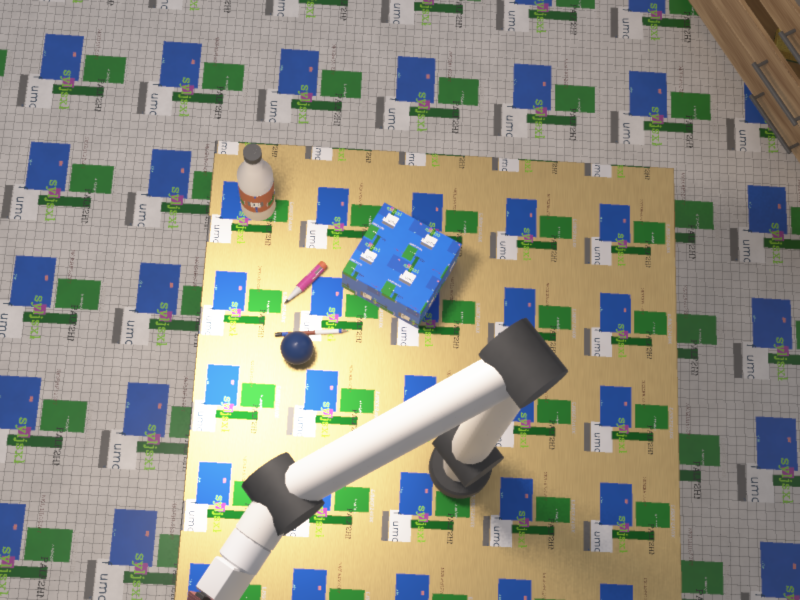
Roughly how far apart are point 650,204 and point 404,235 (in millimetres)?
463

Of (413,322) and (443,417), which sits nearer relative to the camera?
(443,417)

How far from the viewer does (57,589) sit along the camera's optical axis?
2.93 metres

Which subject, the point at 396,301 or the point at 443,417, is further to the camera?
the point at 396,301

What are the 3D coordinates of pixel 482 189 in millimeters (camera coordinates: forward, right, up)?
(2518, 147, 197)

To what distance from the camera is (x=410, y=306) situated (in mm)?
2355

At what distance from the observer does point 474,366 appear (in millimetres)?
1805

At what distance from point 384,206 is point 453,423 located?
2.217 feet

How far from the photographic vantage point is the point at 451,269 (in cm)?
245.8

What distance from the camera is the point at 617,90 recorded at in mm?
3345

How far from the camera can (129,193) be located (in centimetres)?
320.1

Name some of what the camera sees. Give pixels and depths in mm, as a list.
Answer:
- box (400, 265): 2376 mm
- bottle (255, 184): 2333 mm

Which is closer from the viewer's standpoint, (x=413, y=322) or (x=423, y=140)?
(x=413, y=322)

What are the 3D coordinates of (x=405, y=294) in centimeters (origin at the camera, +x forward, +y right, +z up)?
(236.1, 0.9, 0.9)

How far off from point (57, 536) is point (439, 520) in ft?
3.31

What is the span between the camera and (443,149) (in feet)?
10.74

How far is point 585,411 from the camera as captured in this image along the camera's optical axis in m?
2.40

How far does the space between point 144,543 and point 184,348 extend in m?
0.43
